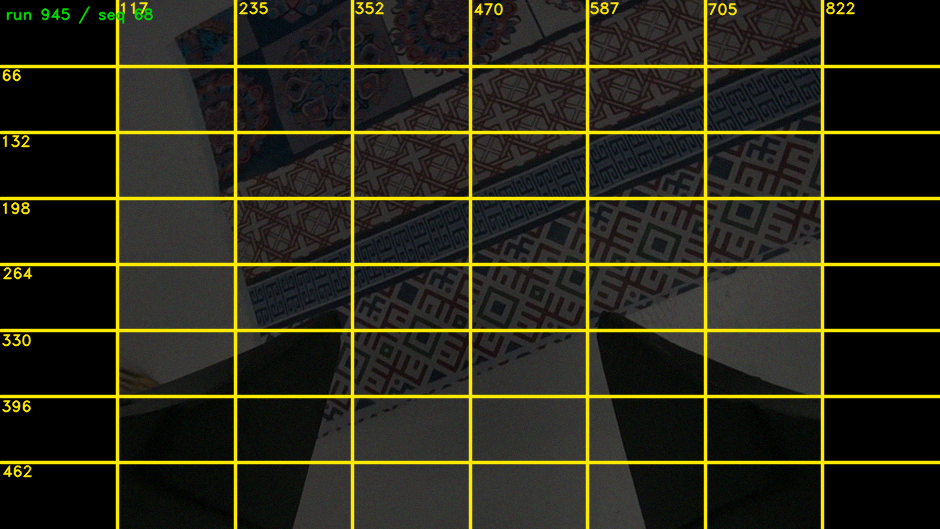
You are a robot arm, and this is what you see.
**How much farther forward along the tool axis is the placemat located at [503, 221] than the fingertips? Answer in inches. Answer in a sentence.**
The fingertips would come level with the placemat located at [503, 221] after a forward move of 6.2 inches.

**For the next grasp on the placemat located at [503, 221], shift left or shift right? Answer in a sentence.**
Aligning the TCP with the placemat located at [503, 221] requires a shift to the right.

